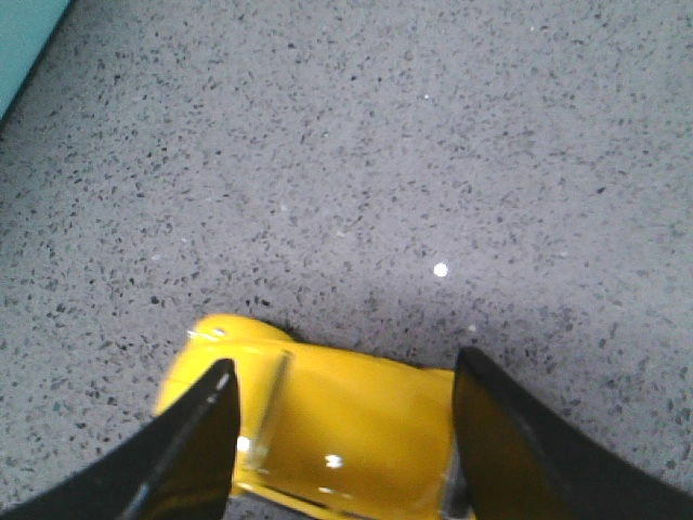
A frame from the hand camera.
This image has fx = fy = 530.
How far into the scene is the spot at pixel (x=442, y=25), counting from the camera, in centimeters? 22.5 cm
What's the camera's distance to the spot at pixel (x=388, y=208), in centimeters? 19.1 cm
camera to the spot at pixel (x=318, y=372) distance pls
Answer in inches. 5.2 in
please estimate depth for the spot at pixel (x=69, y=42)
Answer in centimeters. 22.9 cm
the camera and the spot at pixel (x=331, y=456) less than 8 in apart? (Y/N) Y
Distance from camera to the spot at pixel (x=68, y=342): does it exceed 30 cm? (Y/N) N
